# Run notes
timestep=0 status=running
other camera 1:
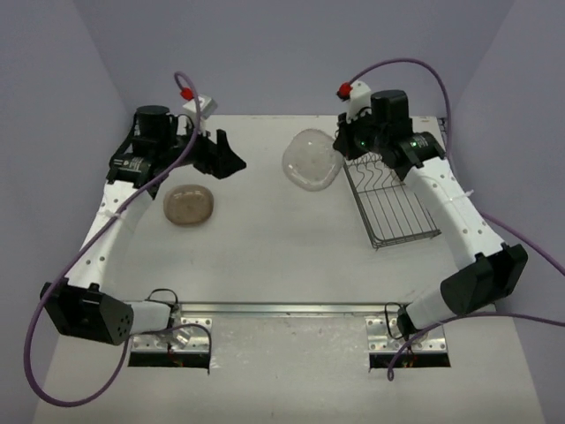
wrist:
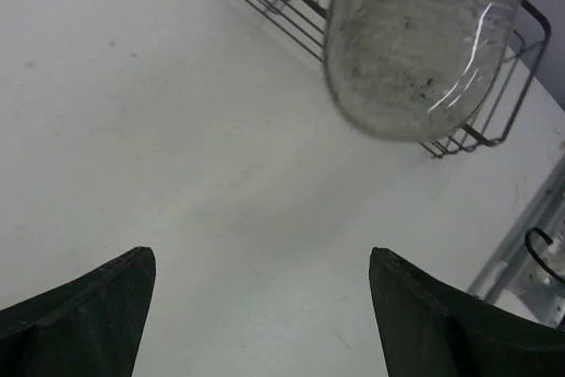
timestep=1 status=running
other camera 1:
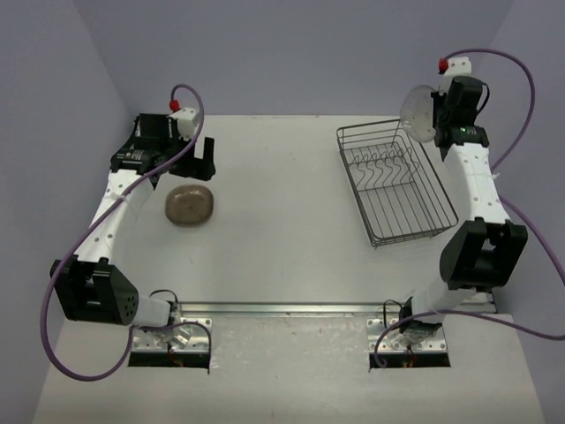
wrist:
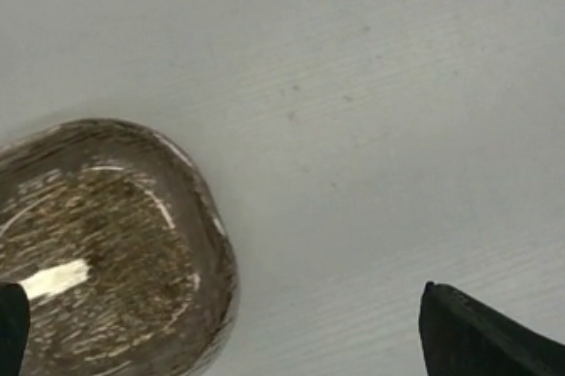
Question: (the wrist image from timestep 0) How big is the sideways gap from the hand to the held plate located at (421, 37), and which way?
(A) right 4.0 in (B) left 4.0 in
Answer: A

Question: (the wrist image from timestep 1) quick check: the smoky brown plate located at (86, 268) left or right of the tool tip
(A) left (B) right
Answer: A

